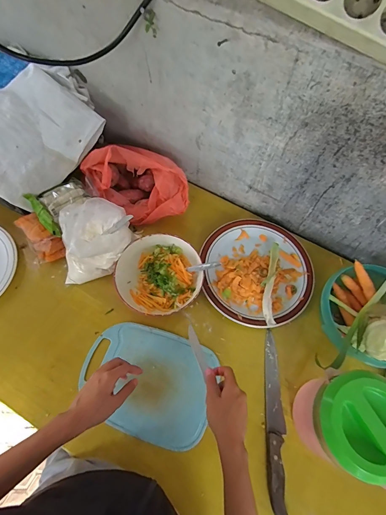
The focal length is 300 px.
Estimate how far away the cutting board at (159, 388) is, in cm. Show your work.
Endpoints: (78, 386), (205, 386)
Real size ≈ 23.6 cm
Size in pixels = 205 − 78 = 127 px
Distance from the camera = focal length × real size ÷ size in pixels = 300 × 23.6 ÷ 127 = 55.7 cm
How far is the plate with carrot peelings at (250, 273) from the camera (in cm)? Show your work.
Endpoints: (204, 273), (314, 273)
Real size ≈ 23.1 cm
Size in pixels = 314 − 204 = 110 px
Distance from the camera = focal length × real size ÷ size in pixels = 300 × 23.1 ÷ 110 = 63.0 cm
